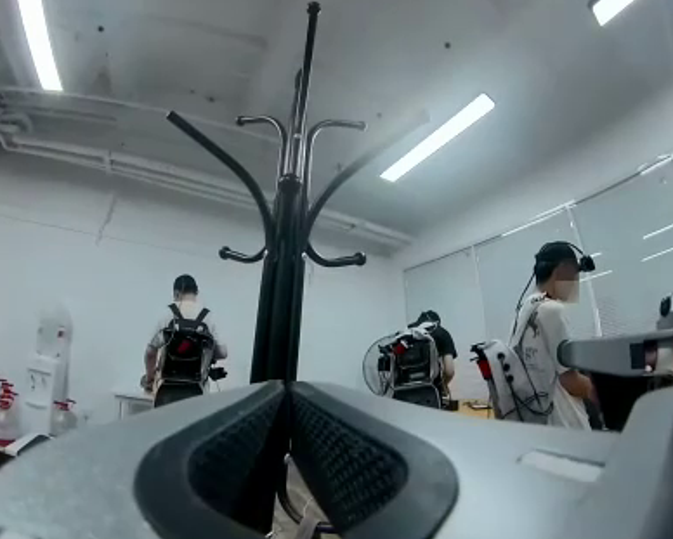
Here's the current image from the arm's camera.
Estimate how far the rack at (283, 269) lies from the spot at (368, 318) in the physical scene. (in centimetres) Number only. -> 347.5
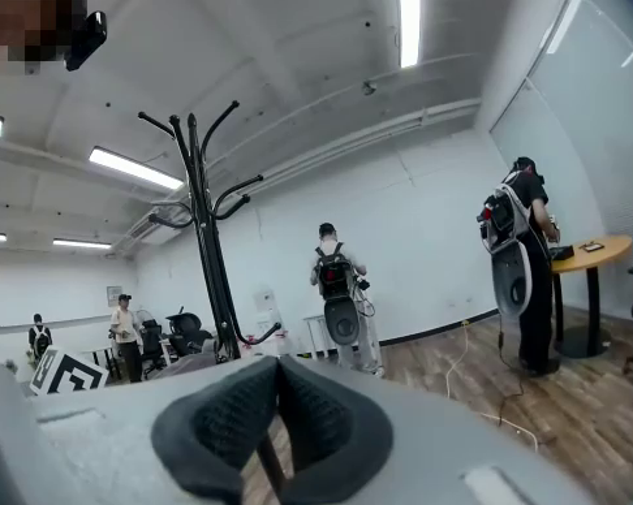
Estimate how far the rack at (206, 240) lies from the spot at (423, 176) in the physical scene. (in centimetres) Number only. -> 314.9
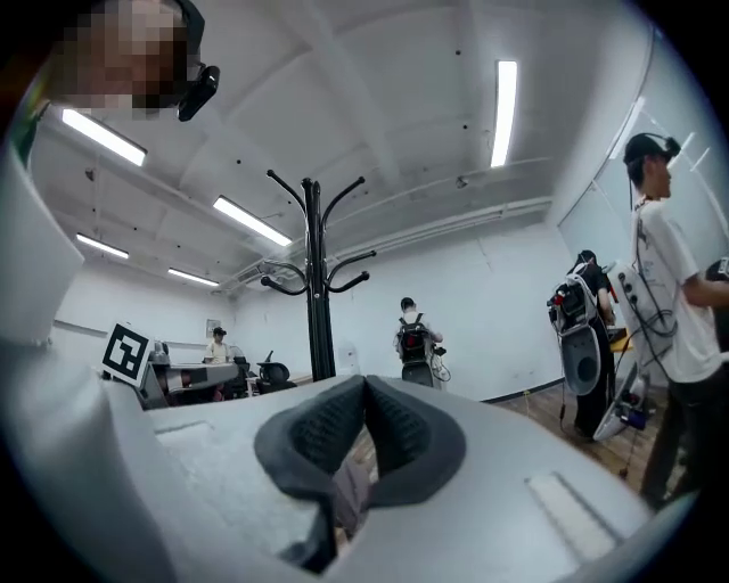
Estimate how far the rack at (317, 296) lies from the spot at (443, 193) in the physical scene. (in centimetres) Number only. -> 333.1
